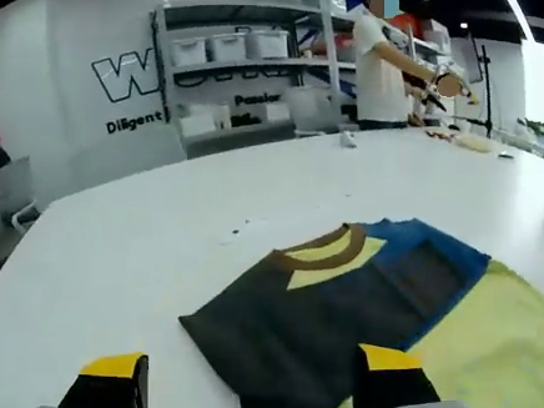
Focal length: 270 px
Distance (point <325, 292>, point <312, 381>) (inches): 4.0
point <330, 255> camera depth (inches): 12.1
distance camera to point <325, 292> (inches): 9.8
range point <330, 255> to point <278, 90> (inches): 110.2
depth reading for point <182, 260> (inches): 12.8
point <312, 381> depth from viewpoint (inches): 6.2
